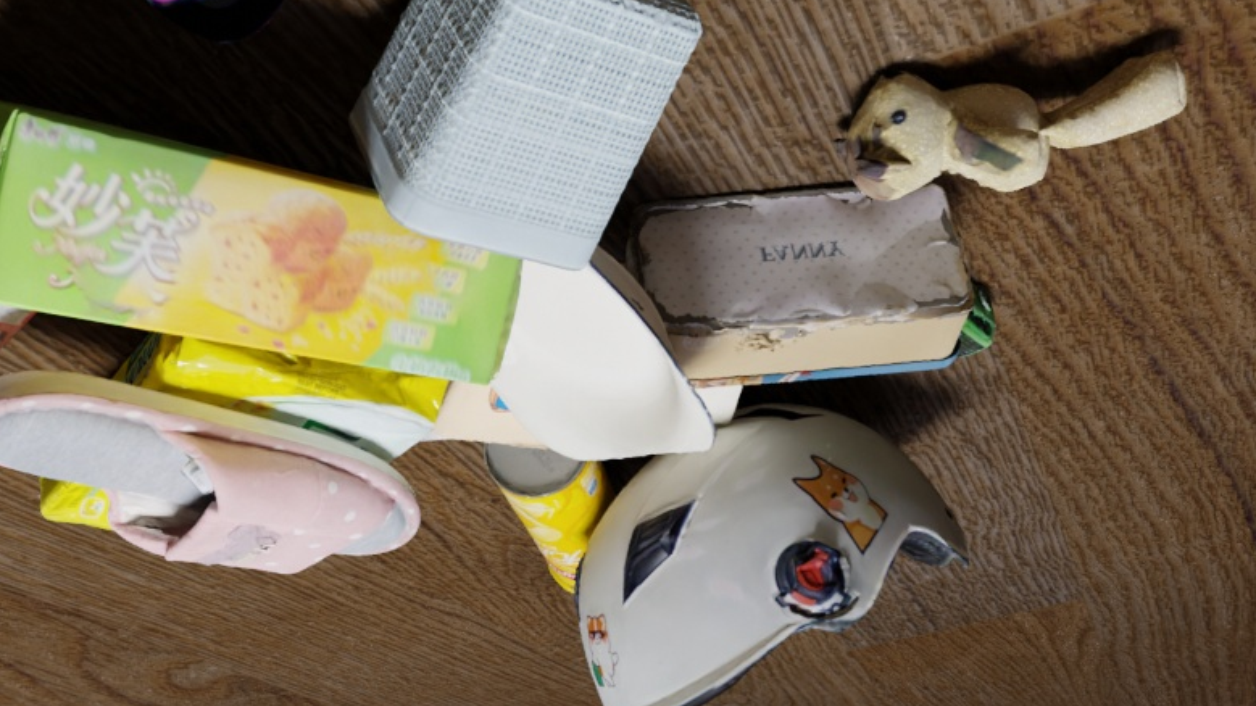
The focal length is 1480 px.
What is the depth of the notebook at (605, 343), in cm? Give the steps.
Opposite edges: (446, 392), (739, 392)
True size parallel to the image plane ≈ 17.0 cm
Apparent size = 739 - 446 = 293 px
Distance = focal length × true size / apparent size = 1480 × 17.0 / 293 = 85.9 cm
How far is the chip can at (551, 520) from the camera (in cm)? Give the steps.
Opposite edges: (486, 444), (575, 592)
True size parallel to the image plane ≈ 11.9 cm
Apparent size = √((575 - 486)² + (592 - 444)²) = 173 px
Distance = focal length × true size / apparent size = 1480 × 11.9 / 173 = 101.8 cm
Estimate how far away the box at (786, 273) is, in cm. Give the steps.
Opposite edges: (645, 290), (966, 264)
True size parallel to the image plane ≈ 16.7 cm
Apparent size = √((966 - 645)² + (290 - 264)²) = 322 px
Distance = focal length × true size / apparent size = 1480 × 16.7 / 322 = 76.8 cm
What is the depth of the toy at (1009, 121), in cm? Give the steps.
Opposite edges: (842, 137), (1183, 110)
True size parallel to the image plane ≈ 15.9 cm
Apparent size = √((1183 - 842)² + (137 - 110)²) = 342 px
Distance = focal length × true size / apparent size = 1480 × 15.9 / 342 = 68.8 cm
